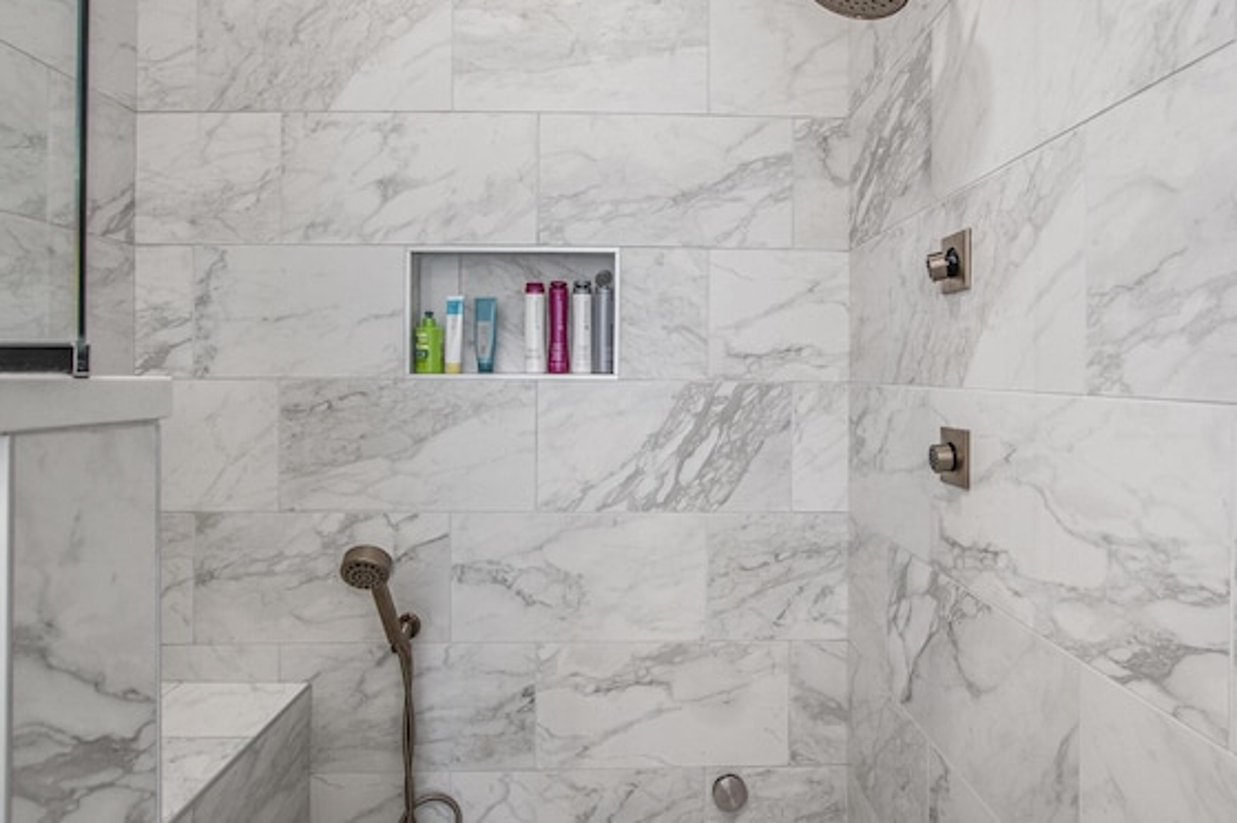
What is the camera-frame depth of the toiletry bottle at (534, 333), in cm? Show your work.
Edges: (536, 280), (535, 374)
True span across the view ≈ 19.6 cm
Span in the image = sqrt((536 - 535)^2 + (374 - 280)^2) = 94 px
Focal length ≈ 850 px
Distance = focal length * true span / span in the image = 850 * 19.6 / 94 = 177.2 cm
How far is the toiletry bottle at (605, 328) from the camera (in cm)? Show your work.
Edges: (604, 269), (603, 374)
True span across the view ≈ 22.0 cm
Span in the image = sqrt((604 - 603)^2 + (374 - 269)^2) = 105 px
Distance = focal length * true span / span in the image = 850 * 22.0 / 105 = 178.1 cm
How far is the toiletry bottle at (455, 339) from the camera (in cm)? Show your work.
Edges: (455, 295), (452, 374)
True span across the view ≈ 16.4 cm
Span in the image = sqrt((455 - 452)^2 + (374 - 295)^2) = 79 px
Distance = focal length * true span / span in the image = 850 * 16.4 / 79 = 176.5 cm
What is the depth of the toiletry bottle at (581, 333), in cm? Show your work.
Edges: (582, 280), (582, 374)
True span across the view ≈ 19.7 cm
Span in the image = 374 - 280 = 94 px
Distance = focal length * true span / span in the image = 850 * 19.7 / 94 = 178.1 cm
